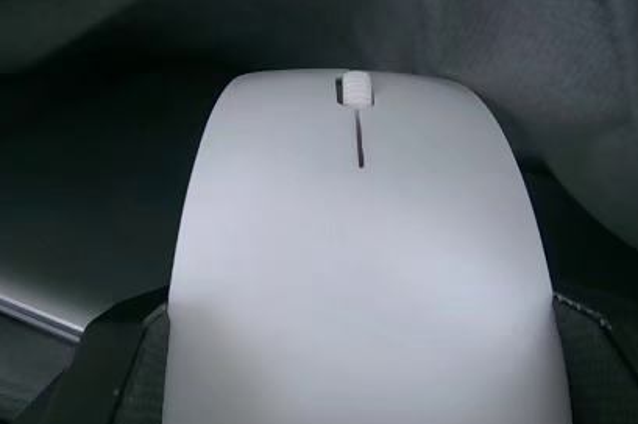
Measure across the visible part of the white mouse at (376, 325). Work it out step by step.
True size ≈ 5.2 cm
Edges: (170, 315), (558, 335)
Size in pixels = √((558 − 170)² + (335 − 315)²) = 389 px
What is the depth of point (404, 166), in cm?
9.6
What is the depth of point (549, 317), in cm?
8.2
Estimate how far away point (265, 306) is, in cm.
7.9
